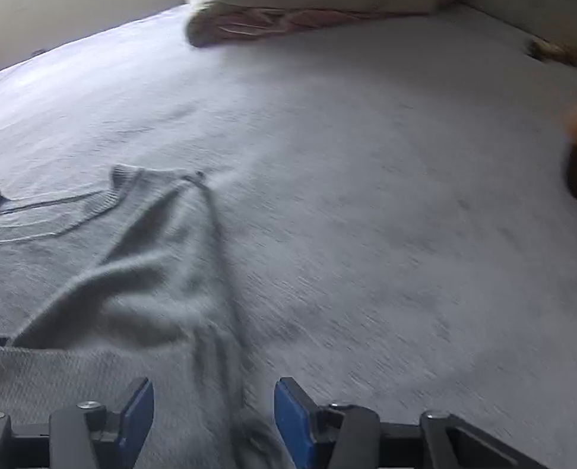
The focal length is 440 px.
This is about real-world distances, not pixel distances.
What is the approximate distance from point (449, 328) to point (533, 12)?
62.4 cm

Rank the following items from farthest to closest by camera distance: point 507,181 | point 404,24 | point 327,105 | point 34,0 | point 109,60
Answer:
point 34,0 > point 109,60 > point 404,24 > point 327,105 > point 507,181

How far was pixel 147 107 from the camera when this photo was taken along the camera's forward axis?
0.504 m

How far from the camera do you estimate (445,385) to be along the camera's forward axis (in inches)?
6.93

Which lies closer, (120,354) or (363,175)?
(120,354)

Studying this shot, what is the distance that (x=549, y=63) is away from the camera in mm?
459

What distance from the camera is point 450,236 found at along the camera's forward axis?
9.86 inches

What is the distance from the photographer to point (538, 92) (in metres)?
0.393

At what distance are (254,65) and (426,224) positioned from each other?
1.299ft

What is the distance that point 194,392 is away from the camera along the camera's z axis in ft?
0.585

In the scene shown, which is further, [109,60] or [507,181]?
[109,60]

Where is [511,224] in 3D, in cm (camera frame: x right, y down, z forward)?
(14.0, -0.9, 25.1)

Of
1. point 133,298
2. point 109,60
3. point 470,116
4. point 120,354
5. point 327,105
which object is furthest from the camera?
point 109,60

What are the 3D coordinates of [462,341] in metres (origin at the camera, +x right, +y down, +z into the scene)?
(0.083, 0.048, 0.193)

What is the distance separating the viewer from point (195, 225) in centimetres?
26.0

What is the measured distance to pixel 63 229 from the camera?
1.012 ft

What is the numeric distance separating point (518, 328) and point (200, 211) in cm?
19.5

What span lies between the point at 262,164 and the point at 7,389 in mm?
244

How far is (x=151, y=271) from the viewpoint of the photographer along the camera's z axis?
24.2cm

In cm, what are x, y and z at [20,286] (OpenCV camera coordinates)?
(-18.5, 3.3, 26.4)

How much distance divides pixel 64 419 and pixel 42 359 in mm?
147

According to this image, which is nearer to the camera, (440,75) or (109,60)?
(440,75)

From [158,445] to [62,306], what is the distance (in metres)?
0.115
